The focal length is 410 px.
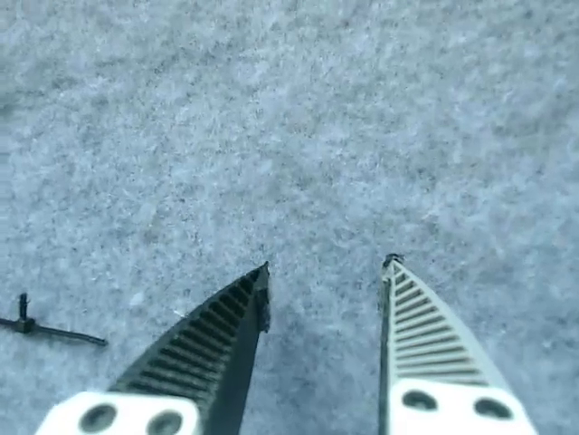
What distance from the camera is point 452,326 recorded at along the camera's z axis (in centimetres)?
9.3

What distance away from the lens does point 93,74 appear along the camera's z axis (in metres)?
0.16

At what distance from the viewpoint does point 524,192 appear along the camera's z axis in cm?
12.0

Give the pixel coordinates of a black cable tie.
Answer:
(25, 325)

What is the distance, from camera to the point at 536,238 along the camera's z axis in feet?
0.39

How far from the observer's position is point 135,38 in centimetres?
16.0

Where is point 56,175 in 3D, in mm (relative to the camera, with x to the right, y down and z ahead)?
(-90, -16, 159)

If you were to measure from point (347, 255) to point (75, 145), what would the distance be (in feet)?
0.37

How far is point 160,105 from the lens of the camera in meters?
0.15

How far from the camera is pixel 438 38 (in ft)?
0.44

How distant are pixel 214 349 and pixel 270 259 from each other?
0.147ft

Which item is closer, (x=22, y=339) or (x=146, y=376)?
(x=146, y=376)

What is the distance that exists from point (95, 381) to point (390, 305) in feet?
0.34

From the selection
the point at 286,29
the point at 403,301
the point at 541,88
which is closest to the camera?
the point at 403,301

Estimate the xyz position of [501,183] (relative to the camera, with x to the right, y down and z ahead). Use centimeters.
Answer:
(6.4, -1.0, 12.2)

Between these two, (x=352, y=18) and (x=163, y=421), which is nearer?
(x=163, y=421)

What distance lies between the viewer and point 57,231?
15.5cm

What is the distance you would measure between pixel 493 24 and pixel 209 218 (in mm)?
112
